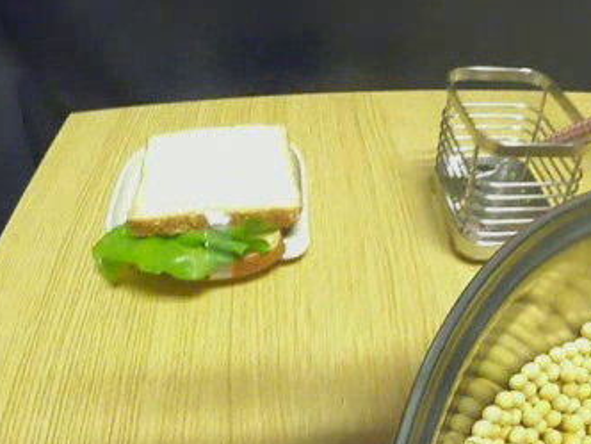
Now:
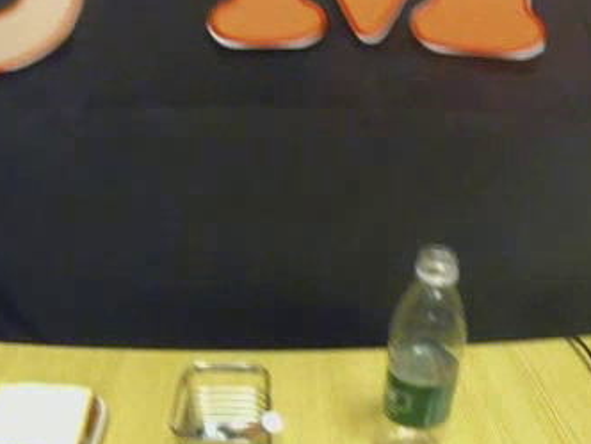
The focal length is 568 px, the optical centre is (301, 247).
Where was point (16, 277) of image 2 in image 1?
[121, 45]
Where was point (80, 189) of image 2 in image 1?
out of view
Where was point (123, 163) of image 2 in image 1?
out of view
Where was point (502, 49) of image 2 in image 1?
out of view
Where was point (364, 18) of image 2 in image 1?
out of view
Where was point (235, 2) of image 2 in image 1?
out of view
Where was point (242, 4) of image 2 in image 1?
out of view
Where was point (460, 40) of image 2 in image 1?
out of view
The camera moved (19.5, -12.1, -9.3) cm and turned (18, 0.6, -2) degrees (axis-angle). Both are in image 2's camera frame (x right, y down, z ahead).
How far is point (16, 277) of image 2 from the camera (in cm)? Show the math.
In image 1: (121, 45)
Lens distortion: too large to triangulate
Depth by eye ≈ 72.3 cm
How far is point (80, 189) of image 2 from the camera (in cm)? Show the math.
In image 1: out of view, so can't triangulate
Depth by eye ≈ 64.9 cm
